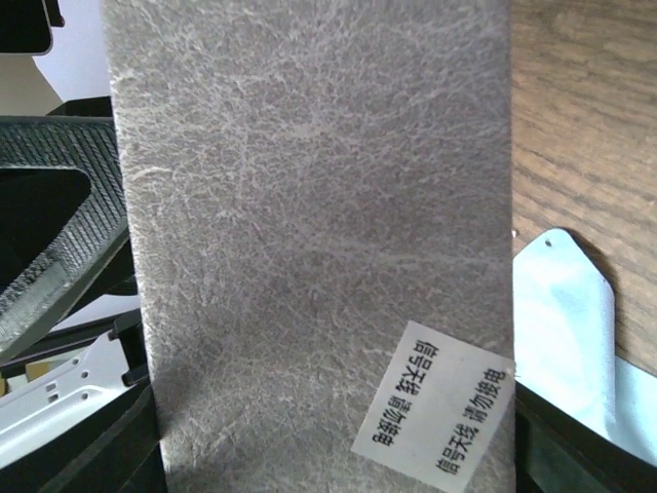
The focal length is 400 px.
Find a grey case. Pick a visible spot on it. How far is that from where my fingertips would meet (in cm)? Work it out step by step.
Where the fingertips would meet: at (333, 391), depth ~ 9.5 cm
Grey case: at (315, 148), depth ~ 6.4 cm
Ahead = object depth - fingertip depth = 6.4 - 9.5 = -3.1 cm
Right of the fingertips ~ -0.3 cm
Down from the fingertips ~ -5.0 cm
Straight-line distance = sqrt(ahead**2 + right**2 + down**2) = sqrt((-3.1)**2 + (-0.3)**2 + (-5.0)**2) = 5.9 cm
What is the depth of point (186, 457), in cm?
7.4
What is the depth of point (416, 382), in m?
0.070
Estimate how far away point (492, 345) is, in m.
0.068
